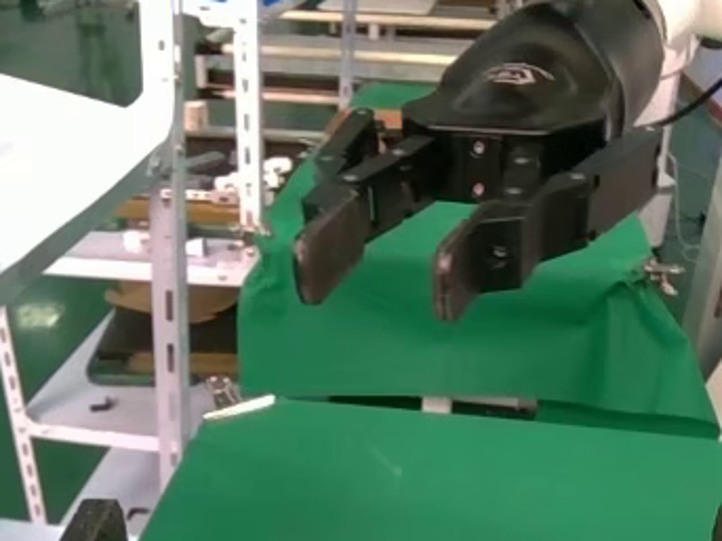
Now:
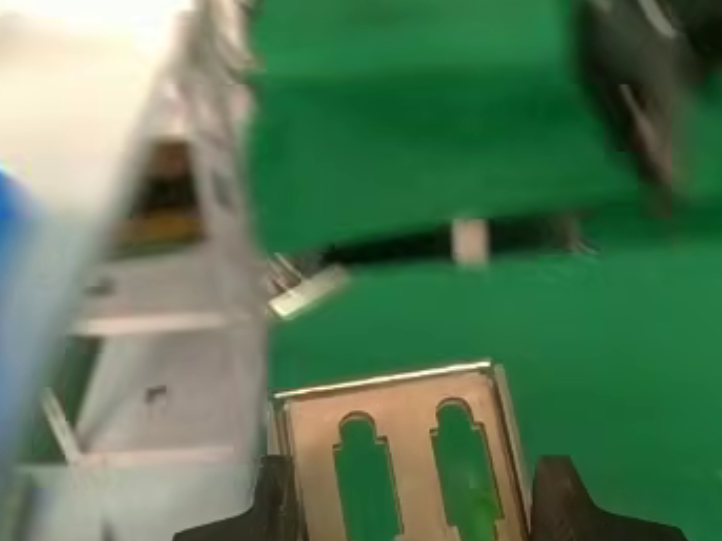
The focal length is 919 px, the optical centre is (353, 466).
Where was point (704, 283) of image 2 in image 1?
[571, 454]
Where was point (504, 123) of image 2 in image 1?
[472, 319]
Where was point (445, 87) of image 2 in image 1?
[425, 281]
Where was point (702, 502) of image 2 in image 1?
out of view
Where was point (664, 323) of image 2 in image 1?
[526, 479]
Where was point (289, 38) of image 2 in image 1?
[301, 222]
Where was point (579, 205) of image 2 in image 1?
[533, 400]
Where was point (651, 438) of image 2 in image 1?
out of view
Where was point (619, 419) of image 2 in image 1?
out of view
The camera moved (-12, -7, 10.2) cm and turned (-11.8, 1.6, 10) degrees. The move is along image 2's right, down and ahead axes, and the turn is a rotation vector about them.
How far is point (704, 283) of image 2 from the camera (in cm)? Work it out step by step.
In image 1: (571, 454)
Lens distortion: small
Without the rotation = (571, 454) rotated by (11.8, -1.6, -10) degrees = (528, 226)
Parallax in x = 528 - 704 = -176 px
Pixels from centre = 528 - 353 = 175 px
Depth = (focal length * move right - pixels from centre * move ahead) / parallax = (919 * (-12) - 175 * 10.2) / (-176) = (-11028 - 1785) / (-176) = -12813 / (-176) = 72.8 cm
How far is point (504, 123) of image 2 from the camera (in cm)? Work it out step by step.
In image 1: (472, 319)
Lens distortion: small
Without the rotation = (472, 319) rotated by (11.8, -1.6, -10) degrees = (406, 99)
Parallax in x = 406 - 504 = -98 px
Pixels from centre = 406 - 353 = 53 px
Depth = (focal length * move right - pixels from centre * move ahead) / parallax = (919 * (-12) - 53 * 10.2) / (-98) = (-11028 - 540.6) / (-98) = -11568.6 / (-98) = 118.0 cm
